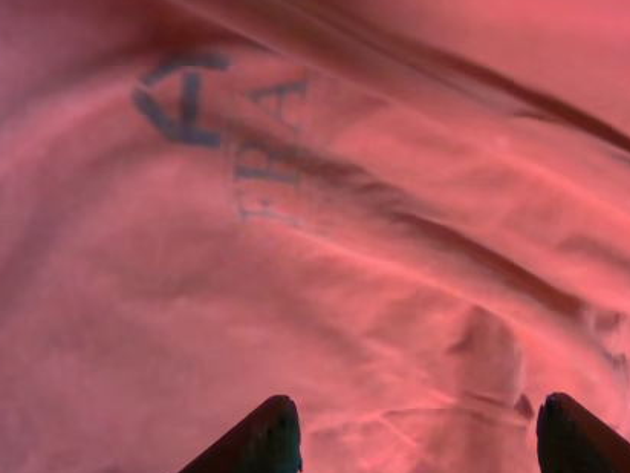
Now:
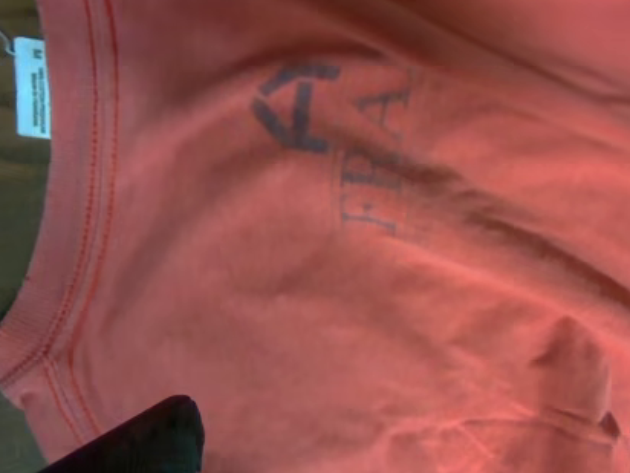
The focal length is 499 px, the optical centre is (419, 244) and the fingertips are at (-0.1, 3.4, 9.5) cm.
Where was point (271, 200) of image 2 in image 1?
[161, 197]
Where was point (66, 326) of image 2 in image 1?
out of view
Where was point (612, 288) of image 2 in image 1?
[520, 278]
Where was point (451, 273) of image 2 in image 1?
[362, 265]
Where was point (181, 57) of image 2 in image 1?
[46, 44]
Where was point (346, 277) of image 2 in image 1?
[250, 274]
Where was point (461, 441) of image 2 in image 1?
[382, 433]
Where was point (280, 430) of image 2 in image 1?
[189, 438]
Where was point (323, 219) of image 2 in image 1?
[220, 215]
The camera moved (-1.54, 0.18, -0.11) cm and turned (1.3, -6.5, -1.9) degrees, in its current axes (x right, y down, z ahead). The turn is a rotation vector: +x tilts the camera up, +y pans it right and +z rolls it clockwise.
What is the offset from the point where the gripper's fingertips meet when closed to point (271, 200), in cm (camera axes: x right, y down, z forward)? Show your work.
Match in image 1: (161, 197)
Lens distortion: small
Without the rotation = (161, 197) rotated by (-1.3, 6.5, 1.9) degrees = (231, 203)
Parallax in x = 231 - 271 = -40 px
Pixels from centre = 231 - 419 = -188 px
Depth = (focal length * move right - pixels from centre * move ahead) / parallax = (499 * (-1.54) - (-188) * (-0.11)) / (-40) = (-768.46 - 20.68) / (-40) = -789.14 / (-40) = 19.7 cm
Right of the camera = (x - centre x) * depth / focal length = (271 - 419) * 19.7 / 499 = -5.8 cm
Down from the camera = (y - centre y) * depth / focal length = (200 - 244) * 19.7 / 499 = -1.7 cm
Offset = (right, down, depth) - fingertips = (-5.8, -1.7, 19.7) - (-0.1, 3.4, 9.5) = (-5.7, -5.1, 10.2) cm
Between the fingers? no
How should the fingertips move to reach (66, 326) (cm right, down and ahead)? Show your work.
Match in image 1: out of view, so can't triangulate
Depth by eye ≈ 18.5 cm
Right of the camera ≈ -13.3 cm
Down from the camera ≈ 3.1 cm
Offset = (right, down, depth) - fingertips = (-13.3, 3.1, 18.5) - (-0.1, 3.4, 9.5) = (-13.2, -0.3, 9.0) cm
Between the fingers? no
